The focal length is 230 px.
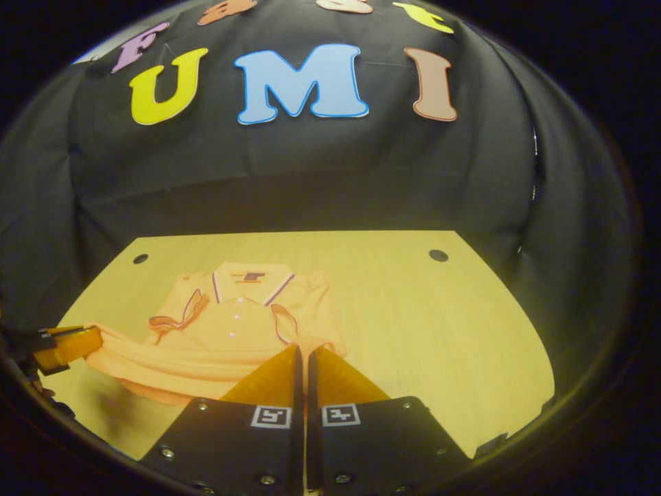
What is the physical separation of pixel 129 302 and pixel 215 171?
0.455m

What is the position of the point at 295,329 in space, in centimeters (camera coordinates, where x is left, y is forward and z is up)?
(5.1, 31.1, -14.1)

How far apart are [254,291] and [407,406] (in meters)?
0.376

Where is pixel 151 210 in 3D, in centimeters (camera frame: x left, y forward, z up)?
(60.0, 55.5, 15.4)

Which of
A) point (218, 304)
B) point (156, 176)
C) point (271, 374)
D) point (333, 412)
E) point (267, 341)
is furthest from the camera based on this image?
point (156, 176)

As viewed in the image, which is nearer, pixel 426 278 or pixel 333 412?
pixel 333 412

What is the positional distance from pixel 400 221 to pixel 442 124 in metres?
0.366

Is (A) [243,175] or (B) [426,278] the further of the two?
(A) [243,175]

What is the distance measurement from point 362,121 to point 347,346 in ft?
1.874

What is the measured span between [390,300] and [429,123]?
0.536 metres

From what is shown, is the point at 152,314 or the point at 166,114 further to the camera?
the point at 166,114

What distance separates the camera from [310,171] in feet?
1.799

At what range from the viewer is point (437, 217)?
2.044ft

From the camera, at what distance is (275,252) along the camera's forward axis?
52.5 cm

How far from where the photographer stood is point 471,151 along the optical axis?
0.501m

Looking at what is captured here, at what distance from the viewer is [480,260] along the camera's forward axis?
0.498 metres

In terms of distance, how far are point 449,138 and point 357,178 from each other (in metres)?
0.320

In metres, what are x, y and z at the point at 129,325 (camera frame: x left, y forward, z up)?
(0.394, 0.269, -0.176)

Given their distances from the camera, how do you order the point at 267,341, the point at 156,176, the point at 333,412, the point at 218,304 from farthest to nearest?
the point at 156,176, the point at 218,304, the point at 267,341, the point at 333,412

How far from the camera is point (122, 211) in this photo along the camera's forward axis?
1.745 feet

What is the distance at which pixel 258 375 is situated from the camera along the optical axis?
0.312 ft

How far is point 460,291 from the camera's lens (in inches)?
15.90

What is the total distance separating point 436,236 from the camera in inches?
23.93
